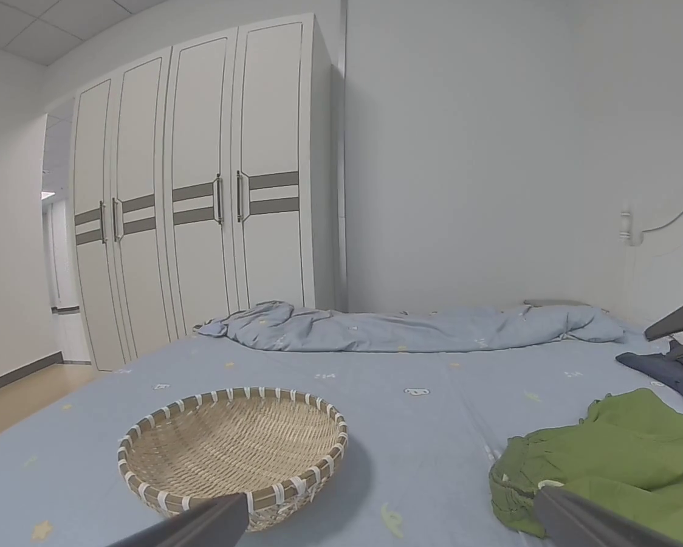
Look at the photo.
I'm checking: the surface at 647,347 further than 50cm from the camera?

Yes.

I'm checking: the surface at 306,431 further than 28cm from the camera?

Yes.

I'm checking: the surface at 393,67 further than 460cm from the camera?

No.

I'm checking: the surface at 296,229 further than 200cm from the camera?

No.

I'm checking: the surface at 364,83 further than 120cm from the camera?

Yes.

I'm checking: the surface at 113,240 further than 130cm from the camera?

Yes.

